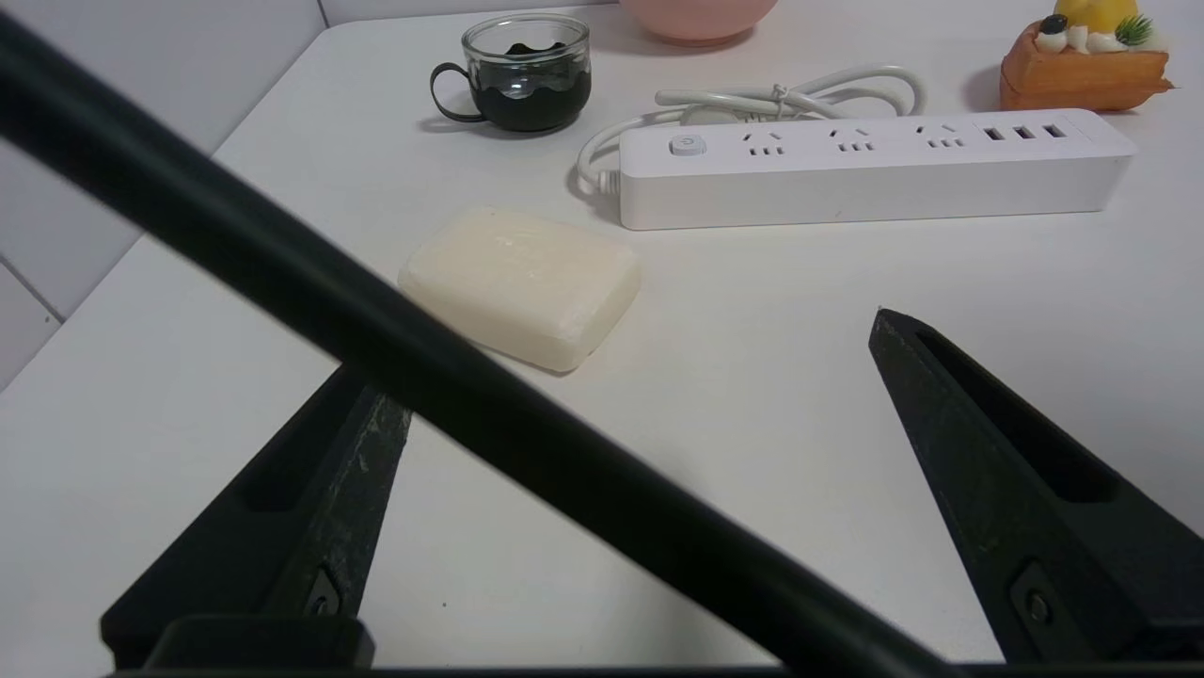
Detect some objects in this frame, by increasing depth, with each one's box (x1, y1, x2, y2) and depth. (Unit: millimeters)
1. white soap bar: [399, 208, 640, 372], 238 mm
2. white power strip: [620, 109, 1136, 230], 272 mm
3. cake-shaped planter: [1000, 0, 1173, 111], 334 mm
4. glass cup: [431, 13, 592, 132], 347 mm

